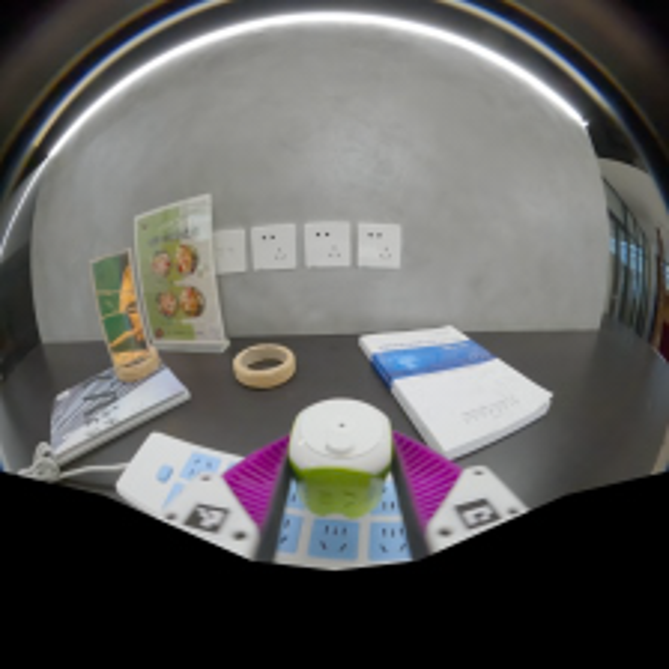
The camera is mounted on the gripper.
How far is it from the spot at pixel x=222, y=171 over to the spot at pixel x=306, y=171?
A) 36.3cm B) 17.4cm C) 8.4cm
B) 17.4cm
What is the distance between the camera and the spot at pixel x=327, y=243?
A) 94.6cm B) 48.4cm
B) 48.4cm
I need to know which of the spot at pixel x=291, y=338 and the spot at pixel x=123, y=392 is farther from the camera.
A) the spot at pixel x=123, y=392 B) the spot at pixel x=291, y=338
B) the spot at pixel x=291, y=338
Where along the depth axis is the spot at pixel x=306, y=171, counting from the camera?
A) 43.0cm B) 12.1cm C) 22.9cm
A) 43.0cm
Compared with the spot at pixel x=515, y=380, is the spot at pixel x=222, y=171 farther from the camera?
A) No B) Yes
B) Yes
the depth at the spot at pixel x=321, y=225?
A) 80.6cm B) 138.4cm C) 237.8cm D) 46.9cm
D) 46.9cm
